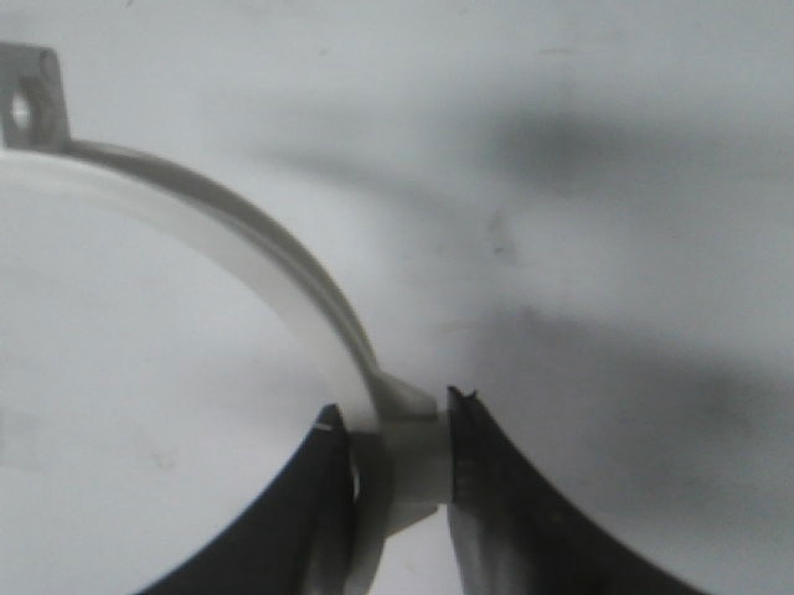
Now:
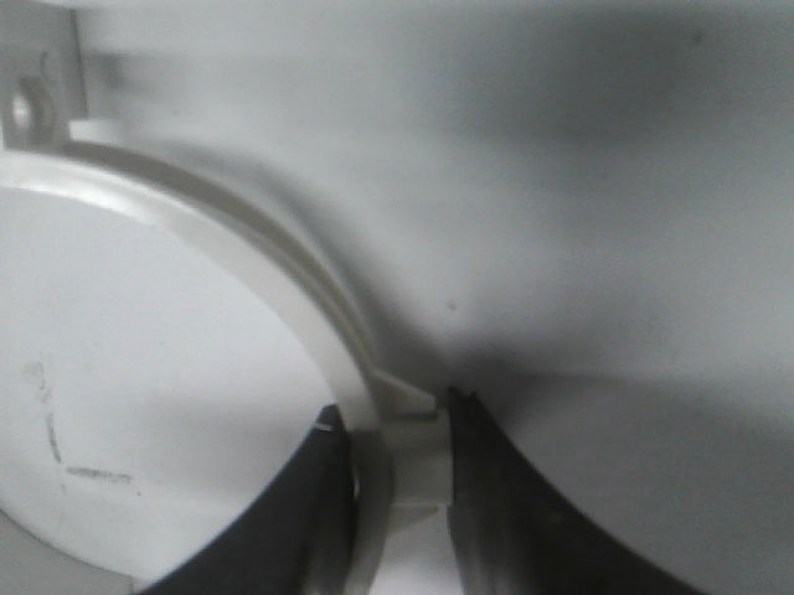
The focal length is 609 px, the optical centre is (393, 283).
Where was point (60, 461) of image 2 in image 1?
out of view
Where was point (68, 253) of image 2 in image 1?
out of view
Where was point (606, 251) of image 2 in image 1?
[291, 174]
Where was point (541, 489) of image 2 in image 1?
on the gripper
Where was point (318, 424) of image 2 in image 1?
on the gripper
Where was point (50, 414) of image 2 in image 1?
out of view
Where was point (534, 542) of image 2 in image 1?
on the gripper
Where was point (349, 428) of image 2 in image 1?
on the gripper
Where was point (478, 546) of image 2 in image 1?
on the gripper
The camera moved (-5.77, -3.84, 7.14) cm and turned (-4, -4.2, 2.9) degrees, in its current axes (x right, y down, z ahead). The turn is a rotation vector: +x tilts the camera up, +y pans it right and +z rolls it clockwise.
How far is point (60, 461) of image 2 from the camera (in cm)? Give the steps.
Match in image 1: out of view, so can't triangulate
Depth by eye ≈ 14.5 cm
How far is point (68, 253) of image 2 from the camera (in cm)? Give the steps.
Match in image 1: out of view, so can't triangulate
Depth by eye ≈ 12.9 cm
